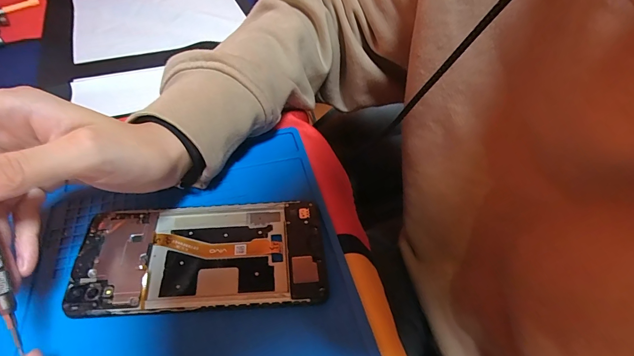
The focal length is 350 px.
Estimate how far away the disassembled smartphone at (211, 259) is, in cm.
21.2
